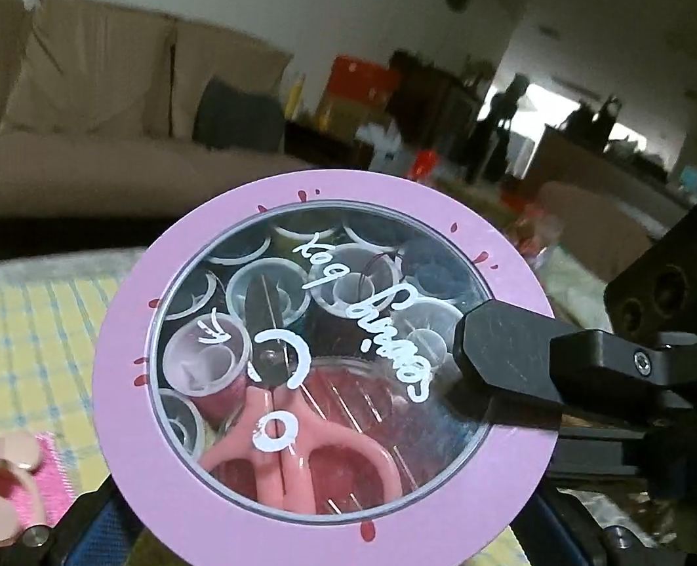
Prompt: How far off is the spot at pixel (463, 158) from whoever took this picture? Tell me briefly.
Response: 299.1 centimeters.

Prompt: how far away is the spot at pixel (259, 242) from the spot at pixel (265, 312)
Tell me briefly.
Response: Approximately 2.2 centimeters.

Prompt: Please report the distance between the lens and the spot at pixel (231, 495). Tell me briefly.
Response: The depth is 6.9 centimeters.

